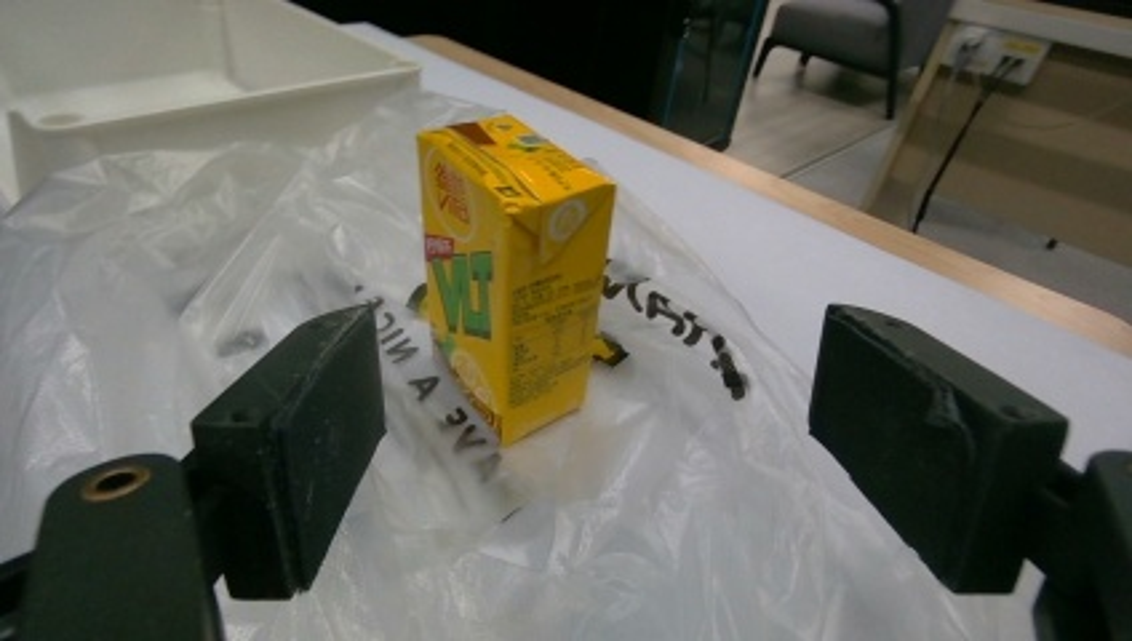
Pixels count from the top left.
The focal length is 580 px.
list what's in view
A yellow drink carton, a clear plastic bag with black lettering, a white bin, a table, dark gripper fingers, a grey chair and a power outlet with cables.

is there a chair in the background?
Yes, a grey chair with dark legs is visible at the top right.

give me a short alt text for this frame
A yellow drink carton stands on a clear plastic bag between two dark gripper fingers.

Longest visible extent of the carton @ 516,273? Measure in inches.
Estimated 4.8 in.

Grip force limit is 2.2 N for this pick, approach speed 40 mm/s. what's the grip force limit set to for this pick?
2.2 N

